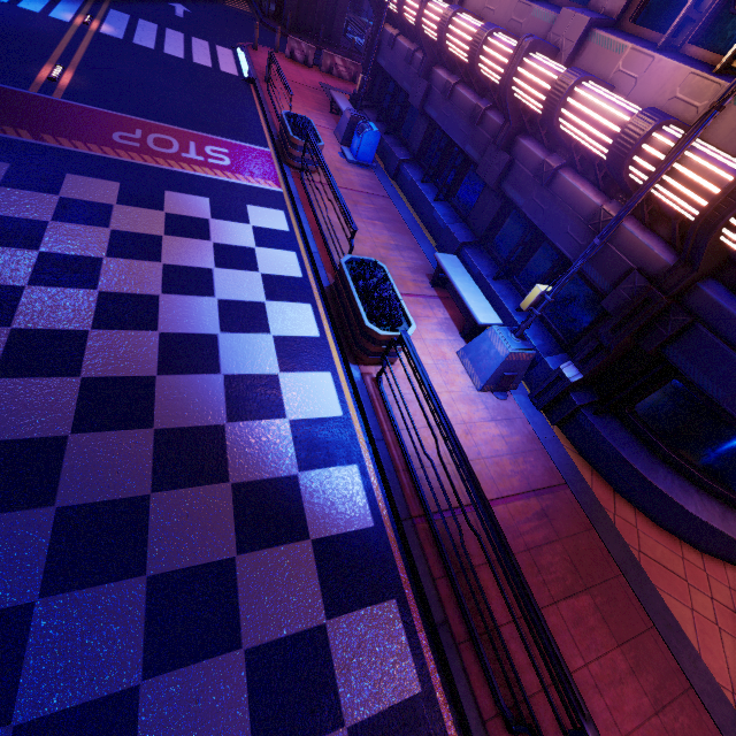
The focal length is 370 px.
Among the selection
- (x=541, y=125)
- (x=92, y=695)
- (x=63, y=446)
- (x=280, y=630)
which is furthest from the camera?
(x=541, y=125)

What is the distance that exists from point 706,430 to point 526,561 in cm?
396

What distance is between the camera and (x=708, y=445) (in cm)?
630

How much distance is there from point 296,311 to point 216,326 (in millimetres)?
1594

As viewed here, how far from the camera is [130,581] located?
12.7 ft

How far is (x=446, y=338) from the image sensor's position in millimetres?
8234

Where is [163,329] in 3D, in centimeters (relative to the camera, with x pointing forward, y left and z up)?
(607, 337, 64)

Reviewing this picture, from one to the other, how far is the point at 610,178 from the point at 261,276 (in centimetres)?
686

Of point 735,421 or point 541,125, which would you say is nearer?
point 735,421

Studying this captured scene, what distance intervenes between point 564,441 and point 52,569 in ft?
26.3

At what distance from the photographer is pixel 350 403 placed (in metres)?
6.39

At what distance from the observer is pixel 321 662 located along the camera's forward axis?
3.98 metres

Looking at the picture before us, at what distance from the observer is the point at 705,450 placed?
6355 millimetres

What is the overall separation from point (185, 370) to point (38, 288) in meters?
2.68

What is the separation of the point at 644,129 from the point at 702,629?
7.49 m

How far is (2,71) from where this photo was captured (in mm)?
9523

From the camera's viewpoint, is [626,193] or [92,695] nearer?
[92,695]

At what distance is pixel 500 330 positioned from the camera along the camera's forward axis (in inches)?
284

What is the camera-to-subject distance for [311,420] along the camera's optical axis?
591 centimetres

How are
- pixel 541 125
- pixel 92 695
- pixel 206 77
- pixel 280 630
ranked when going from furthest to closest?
pixel 206 77 > pixel 541 125 > pixel 280 630 > pixel 92 695

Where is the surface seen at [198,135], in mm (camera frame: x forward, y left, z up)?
(10938, 5042, 6921)

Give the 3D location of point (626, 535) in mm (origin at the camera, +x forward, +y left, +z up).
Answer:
(6316, -4431, -2872)

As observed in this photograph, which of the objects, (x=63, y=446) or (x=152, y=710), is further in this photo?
(x=63, y=446)
